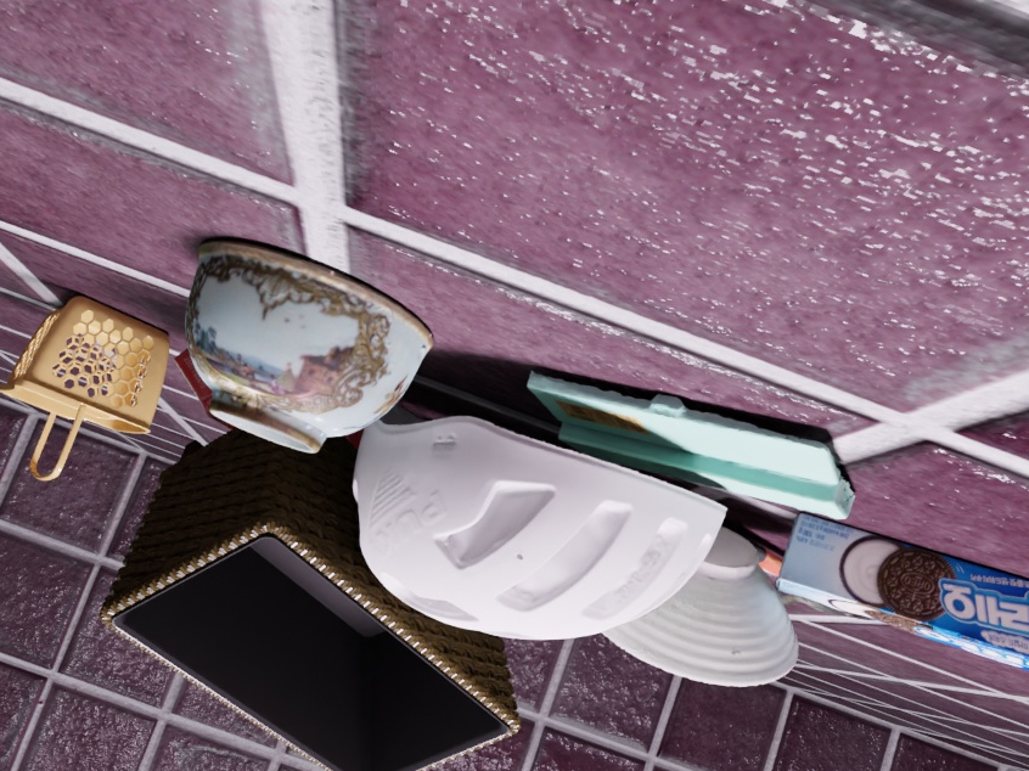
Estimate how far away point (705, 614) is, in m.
0.834
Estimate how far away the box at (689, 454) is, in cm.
69.8
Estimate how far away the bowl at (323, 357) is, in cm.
70.2
